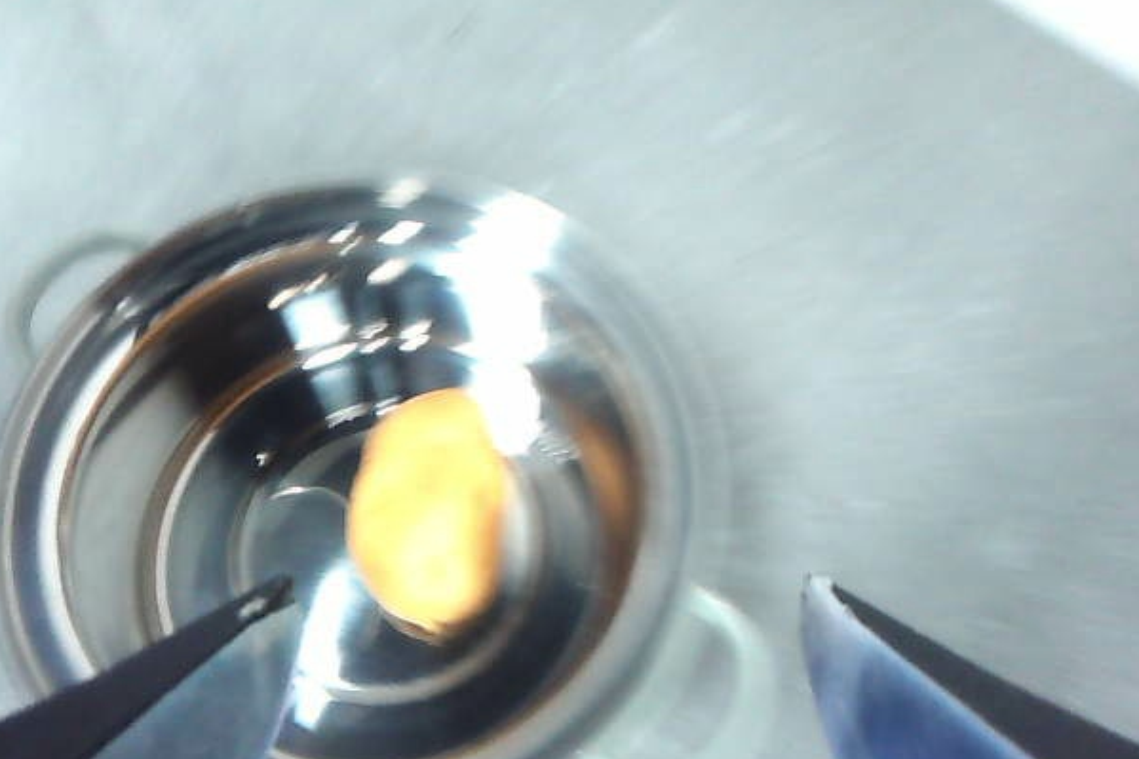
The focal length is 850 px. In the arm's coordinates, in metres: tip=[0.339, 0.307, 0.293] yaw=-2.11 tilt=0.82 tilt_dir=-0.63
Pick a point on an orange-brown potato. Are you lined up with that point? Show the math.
Orange-brown potato: pixel (428, 512)
Spot straight below the gripper: (502, 718)
Error right in the image ≈ -0.028 m
Error up in the image ≈ 0.073 m
Image right, in the arm's axes = (cos(yaw), sin(yaw)) = (cos(-2.11), sin(-2.11)) = (-0.513, -0.858)
Image up, in the arm's axes = (-sin(yaw), cos(yaw)) = (0.858, -0.513)
Move = error right · image right + error up · image up = -0.028 · (-0.513, -0.858) + 0.073 · (0.858, -0.513) = (0.077, -0.013) m
Goal = tip + move = (0.339, 0.307) + (0.077, -0.013) = (0.416, 0.294) m
Length of the move = √(0.077² + (-0.013)²) = 0.078 m
Lined up (within 0.02 m)? 0.078 ≥ 0.02, so no
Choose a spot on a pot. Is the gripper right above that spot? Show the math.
Pot: pixel (44, 550)
Spot straight below the gripper: (502, 718)
Error right in the image ≈ -0.151 m
Error up in the image ≈ 0.050 m
Image right, in the arm's axes = (cos(yaw), sin(yaw)) = (cos(-2.11), sin(-2.11)) = (-0.513, -0.858)
Image up, in the arm's axes = (-sin(yaw), cos(yaw)) = (0.858, -0.513)
Move = error right · image right + error up · image up = -0.151 · (-0.513, -0.858) + 0.050 · (0.858, -0.513) = (0.120, 0.104) m
Goal = tip + move = (0.339, 0.307) + (0.120, 0.104) = (0.459, 0.411) m
Length of the move = √(0.120² + 0.104²) = 0.159 m
Lined up (within 0.02 m)? 0.159 ≥ 0.02, so no
